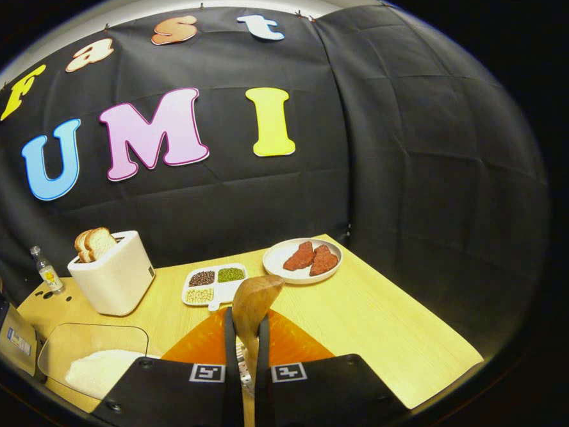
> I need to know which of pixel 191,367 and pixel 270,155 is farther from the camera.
Pixel 270,155.
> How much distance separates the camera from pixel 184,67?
47.8 cm.
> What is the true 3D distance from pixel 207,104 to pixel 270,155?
29.5 cm.
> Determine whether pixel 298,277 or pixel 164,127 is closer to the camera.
Pixel 298,277.
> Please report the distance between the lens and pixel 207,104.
54.9 cm.
